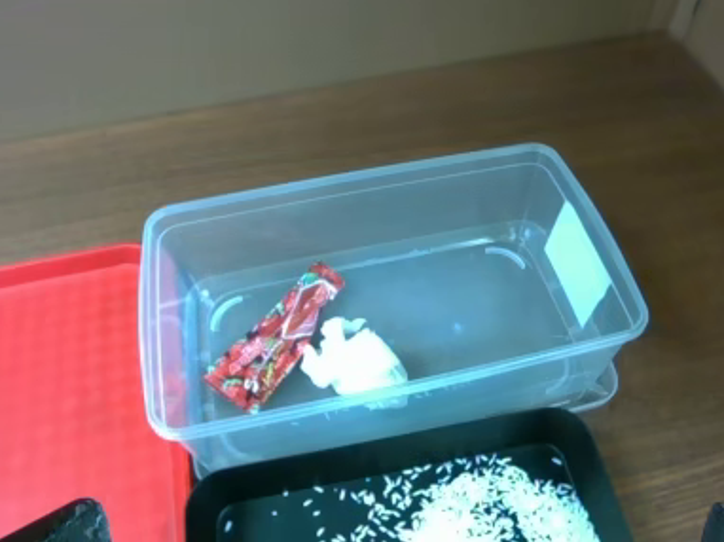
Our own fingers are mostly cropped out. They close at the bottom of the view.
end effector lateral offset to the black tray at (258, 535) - 9.8 centimetres left
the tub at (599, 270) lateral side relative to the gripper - right
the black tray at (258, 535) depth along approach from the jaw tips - 23.5 centimetres
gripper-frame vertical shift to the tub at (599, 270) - 8.6 centimetres down
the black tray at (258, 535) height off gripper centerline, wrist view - 23.7 centimetres down
